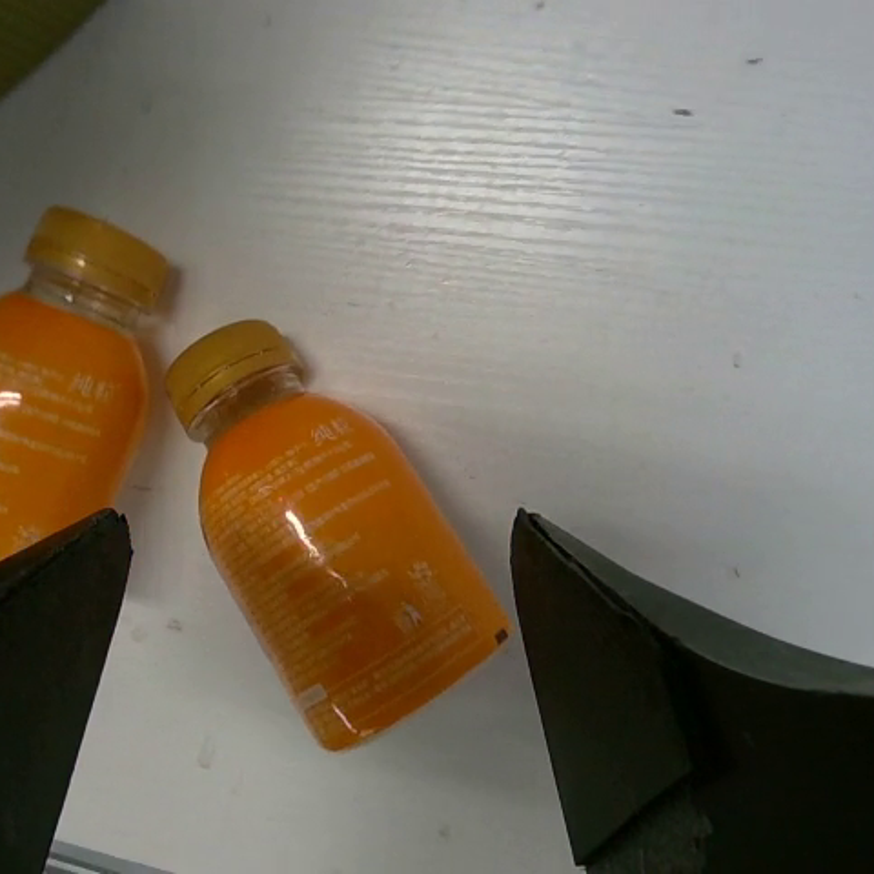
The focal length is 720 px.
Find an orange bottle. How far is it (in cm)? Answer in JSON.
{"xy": [370, 609], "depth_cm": 17.4}
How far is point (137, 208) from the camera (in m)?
0.237
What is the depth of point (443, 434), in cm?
23.1
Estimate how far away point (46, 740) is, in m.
0.109
